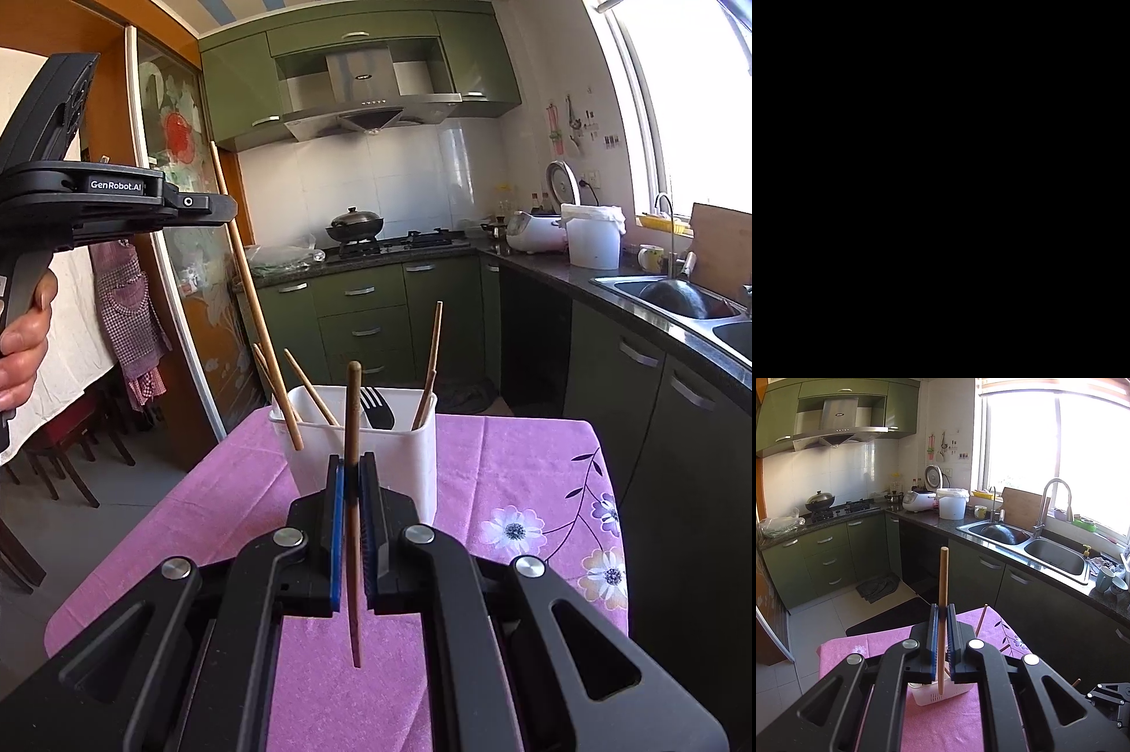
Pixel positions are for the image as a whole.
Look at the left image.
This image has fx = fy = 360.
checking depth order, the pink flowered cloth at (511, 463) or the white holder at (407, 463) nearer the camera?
I'd say the white holder.
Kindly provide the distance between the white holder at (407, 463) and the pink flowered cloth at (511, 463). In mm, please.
They're about 217 mm apart.
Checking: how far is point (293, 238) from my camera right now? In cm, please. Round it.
That's 211 cm.
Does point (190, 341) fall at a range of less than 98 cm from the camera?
no
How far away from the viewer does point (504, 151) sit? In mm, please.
Point (504, 151) sits about 1898 mm away.
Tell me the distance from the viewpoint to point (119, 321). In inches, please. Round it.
Looks like 43 in.
